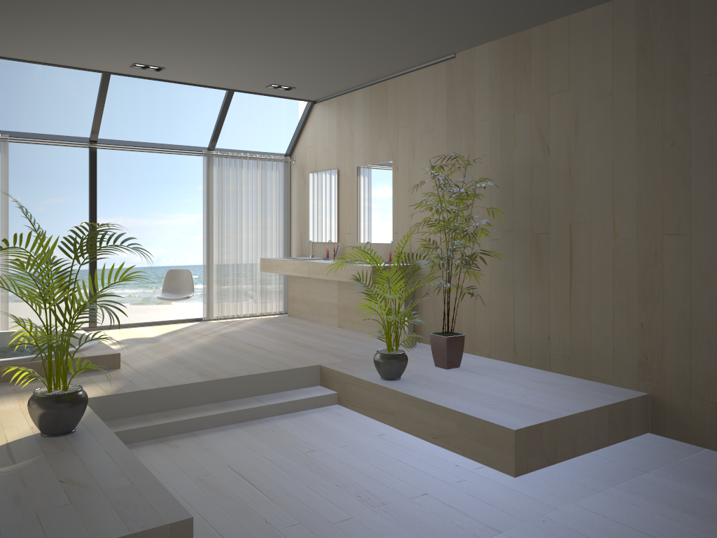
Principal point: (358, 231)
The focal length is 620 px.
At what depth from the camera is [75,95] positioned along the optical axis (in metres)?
16.3

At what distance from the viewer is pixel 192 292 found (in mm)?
7116

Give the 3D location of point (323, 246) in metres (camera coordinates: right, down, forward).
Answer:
(-0.43, 0.19, 7.65)

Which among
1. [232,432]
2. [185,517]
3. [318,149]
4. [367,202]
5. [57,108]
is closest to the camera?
[185,517]

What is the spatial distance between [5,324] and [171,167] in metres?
11.4

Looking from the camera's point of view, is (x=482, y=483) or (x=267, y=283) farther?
(x=267, y=283)

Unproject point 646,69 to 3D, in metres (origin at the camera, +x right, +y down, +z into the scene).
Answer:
(1.97, -1.11, 4.23)

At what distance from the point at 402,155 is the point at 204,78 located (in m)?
2.30

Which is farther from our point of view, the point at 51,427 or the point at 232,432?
the point at 232,432

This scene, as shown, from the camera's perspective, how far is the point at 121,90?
16.8m

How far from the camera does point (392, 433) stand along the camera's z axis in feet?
13.7

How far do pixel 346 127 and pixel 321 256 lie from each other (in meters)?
1.62

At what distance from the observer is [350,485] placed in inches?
131

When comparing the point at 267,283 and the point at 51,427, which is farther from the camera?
the point at 267,283

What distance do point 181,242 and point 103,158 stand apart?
10.0 feet

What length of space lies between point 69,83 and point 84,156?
1.94m

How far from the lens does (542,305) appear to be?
4942 mm

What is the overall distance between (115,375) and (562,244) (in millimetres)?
3585

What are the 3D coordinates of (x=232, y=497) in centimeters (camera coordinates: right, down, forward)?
(-65, 136, 318)

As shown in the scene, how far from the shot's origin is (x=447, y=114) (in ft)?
19.2

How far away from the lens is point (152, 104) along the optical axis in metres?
17.1

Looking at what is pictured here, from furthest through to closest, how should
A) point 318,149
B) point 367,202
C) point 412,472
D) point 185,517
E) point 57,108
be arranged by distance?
point 57,108 → point 318,149 → point 367,202 → point 412,472 → point 185,517

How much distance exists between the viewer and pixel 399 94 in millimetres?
6432
